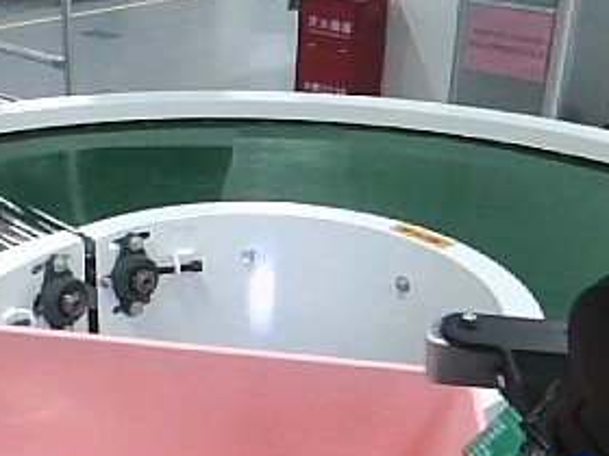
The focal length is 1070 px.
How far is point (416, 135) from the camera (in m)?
1.763
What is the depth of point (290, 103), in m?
1.817
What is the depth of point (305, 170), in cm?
160.8
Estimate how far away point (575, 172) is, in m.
1.657
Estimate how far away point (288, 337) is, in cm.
140.7
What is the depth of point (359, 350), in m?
1.367
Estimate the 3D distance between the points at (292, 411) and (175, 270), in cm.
75.7
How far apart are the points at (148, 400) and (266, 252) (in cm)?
76.8
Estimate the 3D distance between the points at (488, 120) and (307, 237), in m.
0.556
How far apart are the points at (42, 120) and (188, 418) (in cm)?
123.8
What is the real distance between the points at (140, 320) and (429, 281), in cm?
36.2
